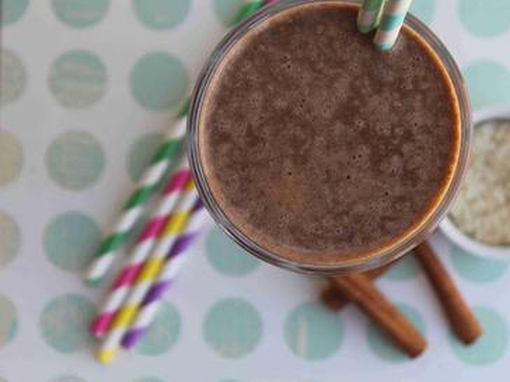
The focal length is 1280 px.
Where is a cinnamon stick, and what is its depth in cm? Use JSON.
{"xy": [449, 295], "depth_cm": 51.7}
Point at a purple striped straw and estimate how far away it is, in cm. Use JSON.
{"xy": [166, 277], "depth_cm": 52.3}
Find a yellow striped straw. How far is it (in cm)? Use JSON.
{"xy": [149, 273], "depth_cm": 52.3}
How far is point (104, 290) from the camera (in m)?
0.530
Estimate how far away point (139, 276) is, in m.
0.525
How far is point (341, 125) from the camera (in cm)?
45.5
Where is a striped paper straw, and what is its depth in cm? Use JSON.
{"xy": [138, 200], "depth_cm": 52.3}
